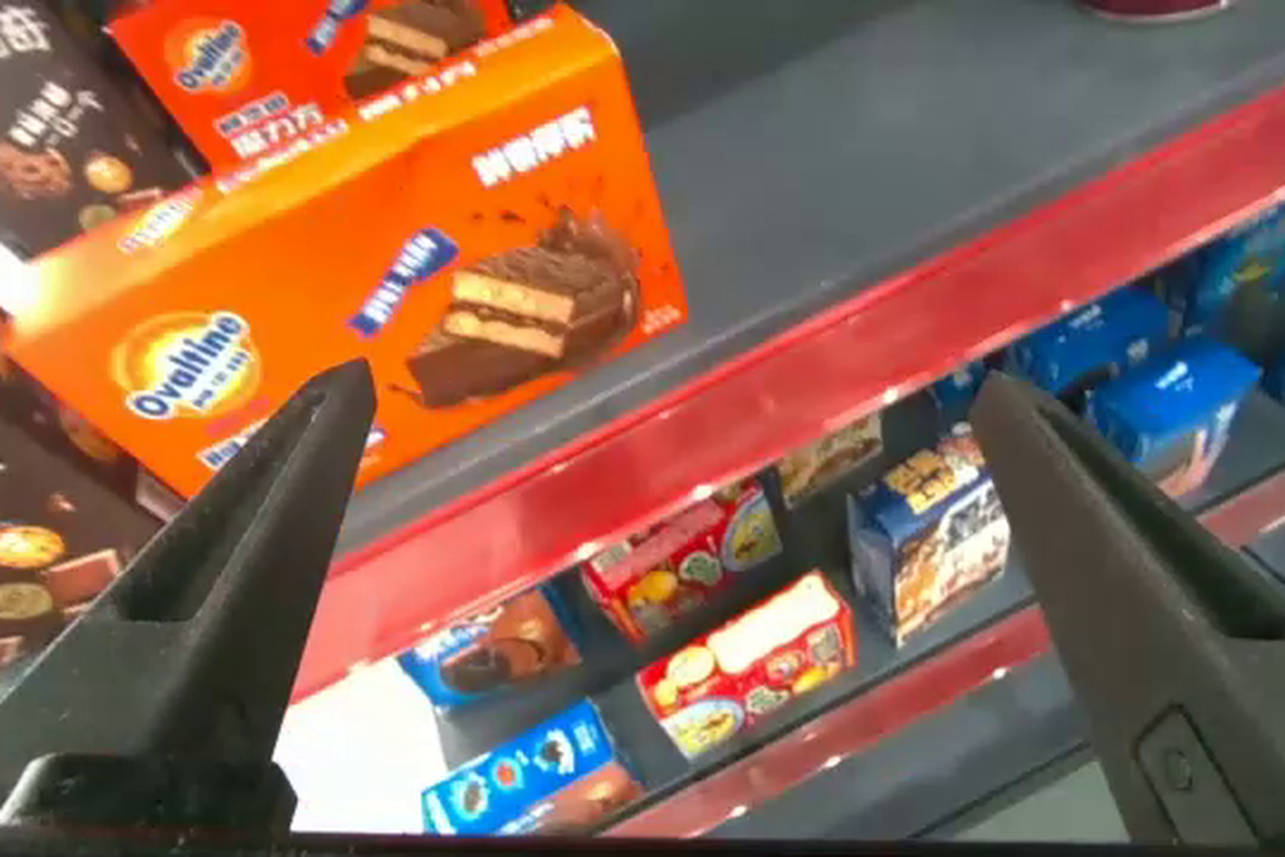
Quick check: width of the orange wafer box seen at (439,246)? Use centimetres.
It measures about 9.8 centimetres.
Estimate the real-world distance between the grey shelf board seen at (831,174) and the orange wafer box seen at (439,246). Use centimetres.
~16.8 centimetres
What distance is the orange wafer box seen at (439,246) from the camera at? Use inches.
8.4 inches, roughly.
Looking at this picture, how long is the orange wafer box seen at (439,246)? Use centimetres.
Approximately 16.5 centimetres.
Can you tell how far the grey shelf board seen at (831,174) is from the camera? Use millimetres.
The depth is 304 millimetres.
